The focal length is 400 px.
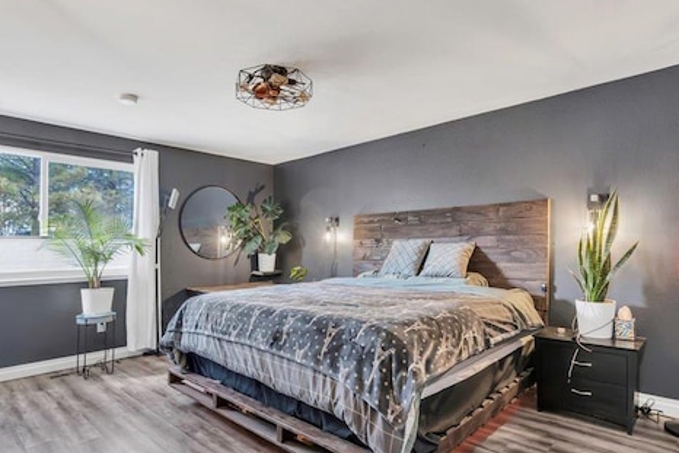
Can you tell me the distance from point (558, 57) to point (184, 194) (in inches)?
169

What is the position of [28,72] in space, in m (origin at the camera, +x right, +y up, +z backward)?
(-2.24, 1.10, -2.92)

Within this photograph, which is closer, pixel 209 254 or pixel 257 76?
pixel 257 76

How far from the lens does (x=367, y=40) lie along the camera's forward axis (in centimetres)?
254

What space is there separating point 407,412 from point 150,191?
4.00 metres

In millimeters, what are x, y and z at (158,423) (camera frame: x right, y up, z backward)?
(-1285, -1395, -2755)

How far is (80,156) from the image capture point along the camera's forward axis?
4.37m

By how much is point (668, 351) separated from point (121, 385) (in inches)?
175

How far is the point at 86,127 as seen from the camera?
14.0 ft

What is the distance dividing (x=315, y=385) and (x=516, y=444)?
1.36m

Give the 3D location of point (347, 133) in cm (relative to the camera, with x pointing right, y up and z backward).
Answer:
(9, 106, -464)

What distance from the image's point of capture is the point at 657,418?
2769 mm

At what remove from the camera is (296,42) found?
2556mm

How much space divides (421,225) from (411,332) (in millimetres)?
2399

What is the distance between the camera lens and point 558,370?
9.33 feet

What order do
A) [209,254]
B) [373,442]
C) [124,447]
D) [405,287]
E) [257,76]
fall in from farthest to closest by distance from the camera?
[209,254] > [405,287] > [257,76] > [124,447] > [373,442]

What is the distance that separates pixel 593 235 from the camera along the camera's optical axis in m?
2.96

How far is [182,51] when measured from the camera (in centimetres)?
266

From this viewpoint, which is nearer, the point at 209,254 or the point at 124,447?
the point at 124,447

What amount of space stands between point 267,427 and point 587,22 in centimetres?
309

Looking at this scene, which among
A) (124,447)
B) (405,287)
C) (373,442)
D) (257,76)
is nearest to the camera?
(373,442)

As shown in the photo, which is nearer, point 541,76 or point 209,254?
point 541,76

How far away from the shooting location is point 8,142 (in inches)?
153
